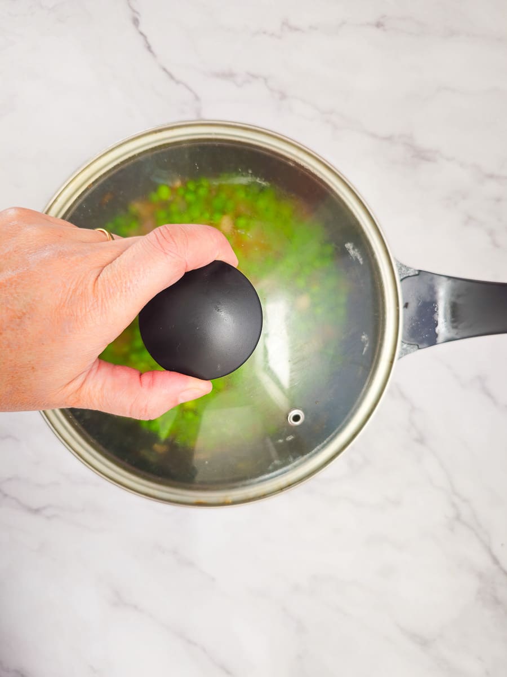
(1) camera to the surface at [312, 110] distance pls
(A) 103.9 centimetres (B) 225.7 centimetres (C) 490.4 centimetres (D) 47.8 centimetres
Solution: (D) 47.8 centimetres
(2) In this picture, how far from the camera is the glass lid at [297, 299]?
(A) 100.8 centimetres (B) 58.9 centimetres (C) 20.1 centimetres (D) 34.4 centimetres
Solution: (D) 34.4 centimetres
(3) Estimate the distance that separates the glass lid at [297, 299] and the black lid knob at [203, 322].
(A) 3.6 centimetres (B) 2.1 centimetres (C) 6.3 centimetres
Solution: (C) 6.3 centimetres
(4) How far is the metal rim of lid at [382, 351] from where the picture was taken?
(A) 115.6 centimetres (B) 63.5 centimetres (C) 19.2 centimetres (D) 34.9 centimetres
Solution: (D) 34.9 centimetres
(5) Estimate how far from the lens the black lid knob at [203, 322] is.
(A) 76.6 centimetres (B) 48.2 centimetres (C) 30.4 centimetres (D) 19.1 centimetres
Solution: (C) 30.4 centimetres
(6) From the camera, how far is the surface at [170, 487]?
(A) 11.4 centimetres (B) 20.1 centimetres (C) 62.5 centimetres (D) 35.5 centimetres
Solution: (D) 35.5 centimetres
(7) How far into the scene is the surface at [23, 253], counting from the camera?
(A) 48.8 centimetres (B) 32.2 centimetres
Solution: (B) 32.2 centimetres
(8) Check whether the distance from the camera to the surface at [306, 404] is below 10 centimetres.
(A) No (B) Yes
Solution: (A) No
